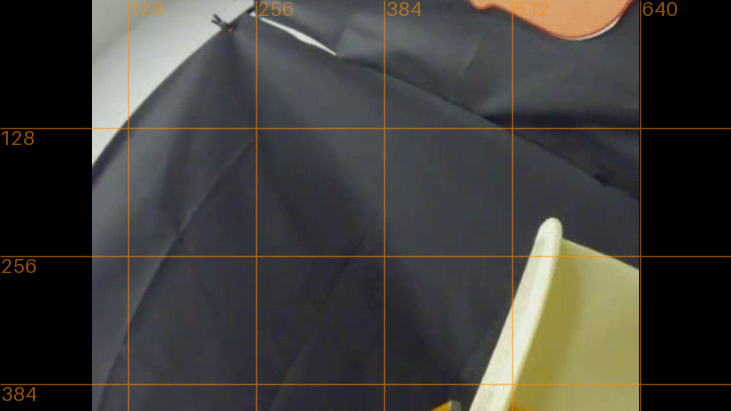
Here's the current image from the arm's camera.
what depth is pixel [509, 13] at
75.9 centimeters
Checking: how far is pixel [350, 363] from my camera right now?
89.5 centimeters
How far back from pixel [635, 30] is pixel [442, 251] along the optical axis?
34.1 centimeters
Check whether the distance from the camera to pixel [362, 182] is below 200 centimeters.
yep
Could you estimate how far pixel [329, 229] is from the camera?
102.4 centimeters
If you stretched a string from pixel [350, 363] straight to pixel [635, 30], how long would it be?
100.6 centimeters
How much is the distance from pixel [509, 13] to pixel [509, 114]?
29.0 centimeters
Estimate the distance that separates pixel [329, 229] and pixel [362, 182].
15.7 centimeters
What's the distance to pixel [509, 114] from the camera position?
93.9 centimeters
